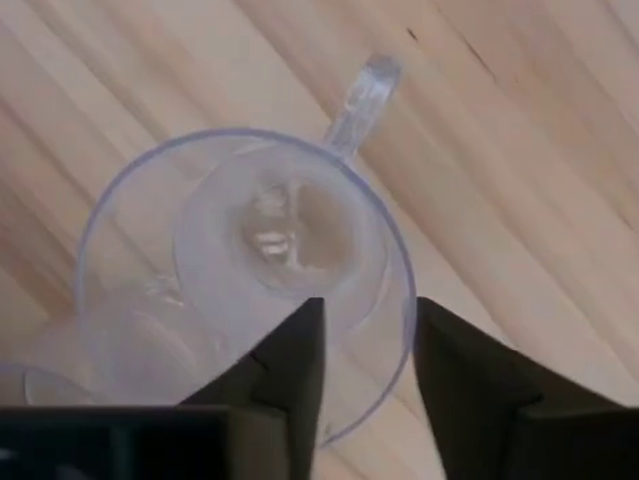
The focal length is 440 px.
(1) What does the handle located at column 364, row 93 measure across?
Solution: 1.4cm.
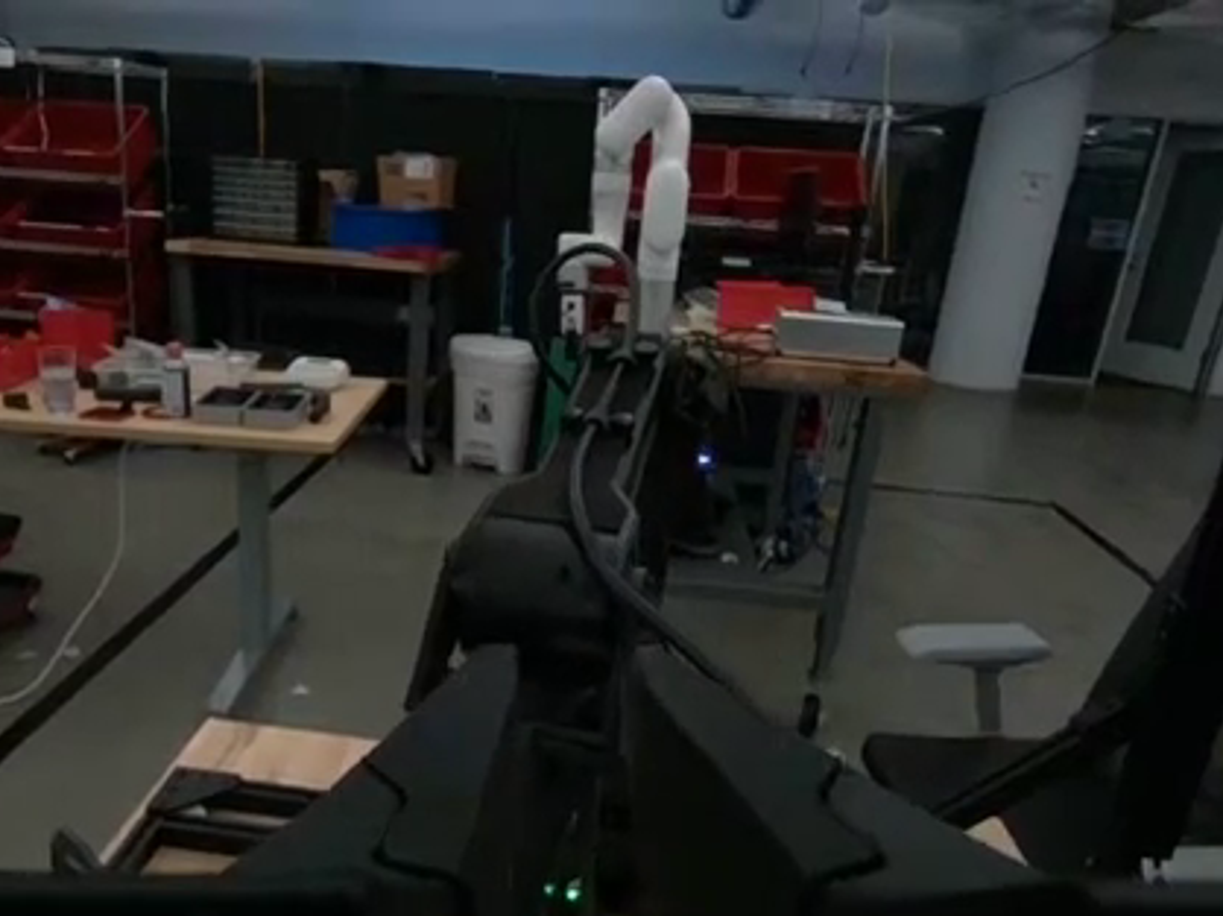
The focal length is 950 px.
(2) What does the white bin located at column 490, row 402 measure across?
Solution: 38.7cm.
